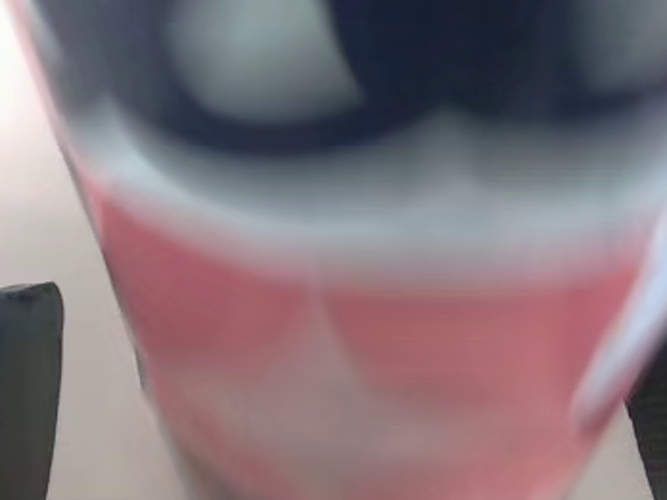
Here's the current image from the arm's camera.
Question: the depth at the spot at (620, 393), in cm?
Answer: 8.7 cm.

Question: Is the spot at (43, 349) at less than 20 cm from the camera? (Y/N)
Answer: Y.

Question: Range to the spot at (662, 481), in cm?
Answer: 8.6 cm.

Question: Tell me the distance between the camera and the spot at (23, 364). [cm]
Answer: 7.7 cm.

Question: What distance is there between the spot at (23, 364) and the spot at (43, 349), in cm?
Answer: 0.7 cm.

